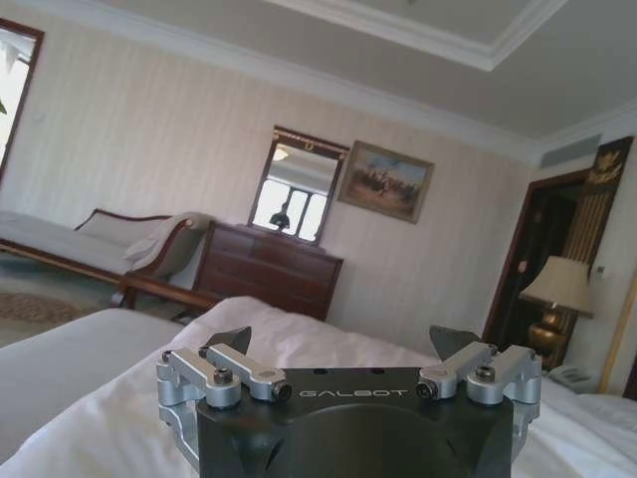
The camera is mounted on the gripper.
Let me know whether point (342, 202) is farther from the camera than 2 metres.
(A) No (B) Yes
B
camera distance: point (175, 18) less than point (546, 44)?
(A) No (B) Yes
A
what depth is point (378, 171) at
(A) 2.32 metres (B) 6.01 metres (C) 9.66 metres (D) 3.74 metres
D
Length of the straight line joining point (342, 202) and point (175, 18)?
(A) 2.20 metres (B) 4.06 metres
A
How much farther away does point (442, 235) sit than point (326, 286)?
(A) 0.50 metres (B) 0.23 metres
A
Let me check the distance from point (442, 235) to point (544, 156).
(A) 0.25 metres (B) 0.54 metres (C) 1.18 metres
C
